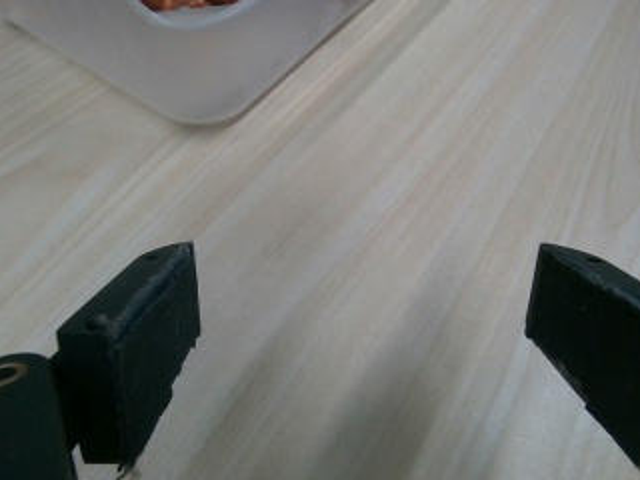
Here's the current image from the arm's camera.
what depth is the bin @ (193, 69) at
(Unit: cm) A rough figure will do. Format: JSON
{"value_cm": 14}
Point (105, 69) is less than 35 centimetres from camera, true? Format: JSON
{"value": true}
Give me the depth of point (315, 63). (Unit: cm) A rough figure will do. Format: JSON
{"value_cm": 19}
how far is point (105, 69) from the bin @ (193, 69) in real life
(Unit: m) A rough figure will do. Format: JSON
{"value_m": 0.05}
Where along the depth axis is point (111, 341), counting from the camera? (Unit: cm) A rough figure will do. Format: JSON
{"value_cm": 6}
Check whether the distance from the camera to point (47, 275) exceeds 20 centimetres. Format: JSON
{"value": false}
